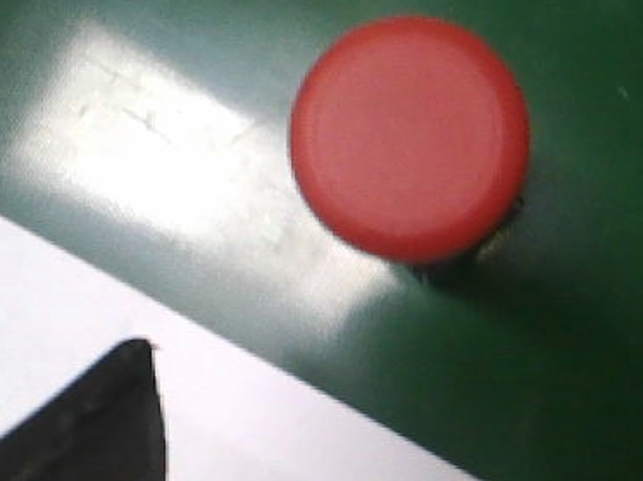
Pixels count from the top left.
Q: Can you tell how far pixel 116,190 is from the camera? I need it in inches. Number only.
A: 8.3
Q: Depth estimate for pixel 243,380, please. I need it in inches. Number only.
A: 10.9
Q: Can you tell how far pixel 364,54 is from the camera? I need it in inches. Number only.
A: 4.5
Q: Less than 2 in between the lens and pixel 511,171?
A: Nope.
Q: Please report the distance between the lens and pixel 488,421. I need it in inches. Number only.
A: 7.7
Q: i need the depth for pixel 71,226
I need it in inches. Number only.
A: 8.4
